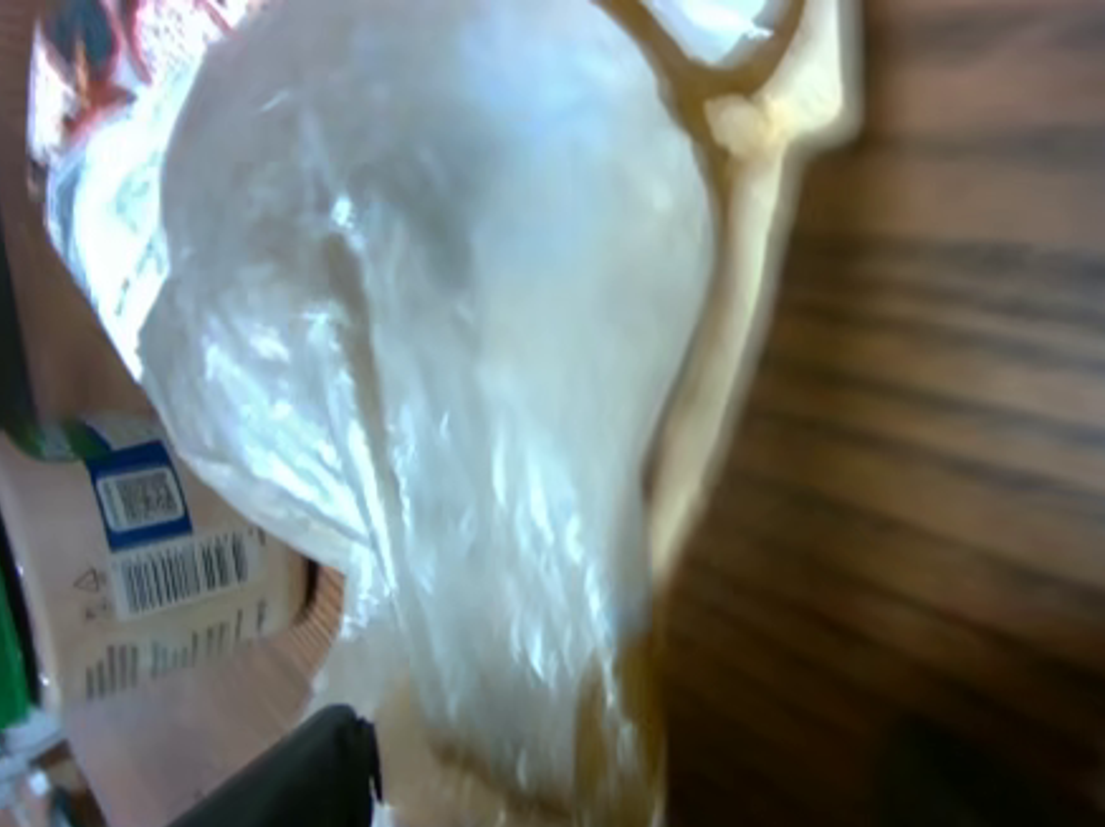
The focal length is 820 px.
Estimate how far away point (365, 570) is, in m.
0.112
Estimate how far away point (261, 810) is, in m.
0.067
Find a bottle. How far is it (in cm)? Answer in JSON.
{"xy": [59, 572], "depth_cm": 16.5}
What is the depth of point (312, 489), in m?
0.112
